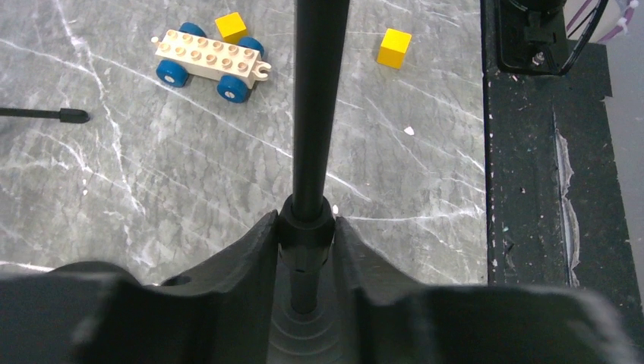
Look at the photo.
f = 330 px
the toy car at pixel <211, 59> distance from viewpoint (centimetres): 30.6
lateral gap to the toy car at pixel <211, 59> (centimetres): 9.9 to the left
